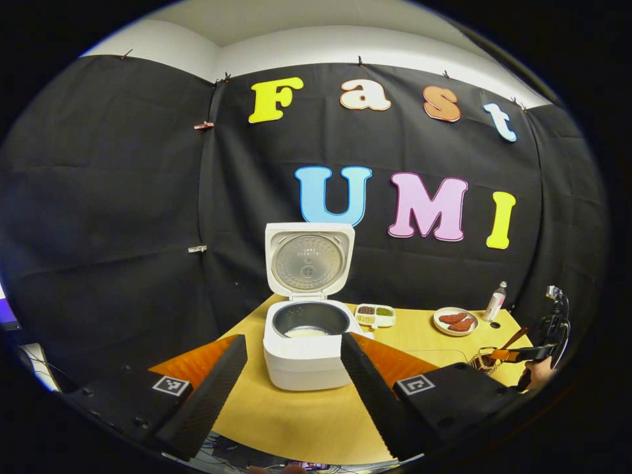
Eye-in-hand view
range to the white rice cooker @ x=305, y=359 - 32 centimeters
viewer distance to the inner pot @ x=307, y=332 - 57 centimeters
nearest pick (the point at x=413, y=301, the point at x=228, y=262) - The point at x=413, y=301
the point at x=140, y=151 distance to camera - 58 centimeters
sensor-to-point at x=197, y=154 distance - 88 centimeters
depth of the point at x=273, y=242 - 53 centimeters
estimated depth of the point at x=243, y=212 - 95 centimeters
camera range to the point at x=201, y=245 - 93 centimeters
